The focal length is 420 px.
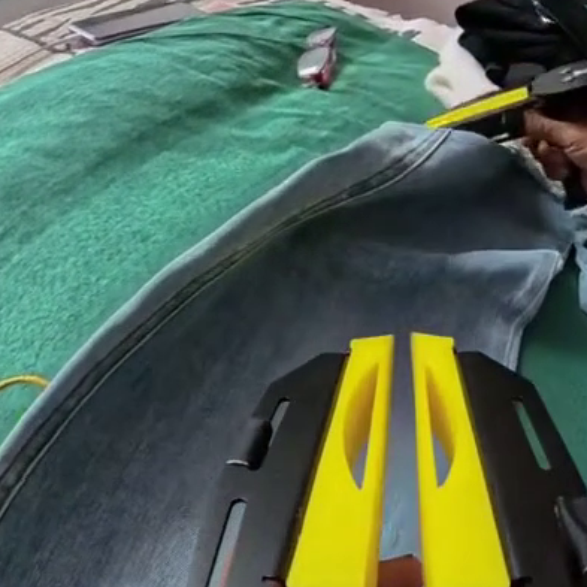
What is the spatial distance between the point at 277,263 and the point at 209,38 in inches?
13.89

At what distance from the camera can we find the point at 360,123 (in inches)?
15.77

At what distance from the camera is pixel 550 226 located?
1.091ft

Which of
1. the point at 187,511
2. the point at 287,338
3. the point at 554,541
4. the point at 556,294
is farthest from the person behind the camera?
the point at 556,294

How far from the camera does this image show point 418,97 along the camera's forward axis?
46.5cm

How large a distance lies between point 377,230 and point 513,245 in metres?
0.125

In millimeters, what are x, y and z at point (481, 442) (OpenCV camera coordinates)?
(38, 31, 78)

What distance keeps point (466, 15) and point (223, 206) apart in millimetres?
385

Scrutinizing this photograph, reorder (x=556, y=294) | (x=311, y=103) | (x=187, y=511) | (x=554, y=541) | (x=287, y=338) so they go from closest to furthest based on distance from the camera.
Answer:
(x=554, y=541) → (x=187, y=511) → (x=287, y=338) → (x=556, y=294) → (x=311, y=103)

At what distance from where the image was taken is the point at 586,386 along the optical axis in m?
0.237

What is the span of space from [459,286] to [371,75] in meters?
0.356

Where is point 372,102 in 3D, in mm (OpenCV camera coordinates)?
(77, -212, 438)

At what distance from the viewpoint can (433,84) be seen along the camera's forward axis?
0.480 m

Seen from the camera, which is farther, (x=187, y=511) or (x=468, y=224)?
(x=468, y=224)

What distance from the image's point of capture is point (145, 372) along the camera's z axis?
18.6 centimetres

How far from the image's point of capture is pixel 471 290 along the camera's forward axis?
25.1 centimetres

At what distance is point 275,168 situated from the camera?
32.6 centimetres

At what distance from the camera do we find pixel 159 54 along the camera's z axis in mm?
392

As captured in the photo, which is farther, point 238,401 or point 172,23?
point 172,23

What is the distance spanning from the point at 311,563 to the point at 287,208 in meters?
0.176

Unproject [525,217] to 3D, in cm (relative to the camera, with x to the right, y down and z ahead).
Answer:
(19.6, -7.2, 32.6)

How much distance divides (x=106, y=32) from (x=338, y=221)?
0.401 metres

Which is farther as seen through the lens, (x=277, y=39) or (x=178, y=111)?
(x=277, y=39)
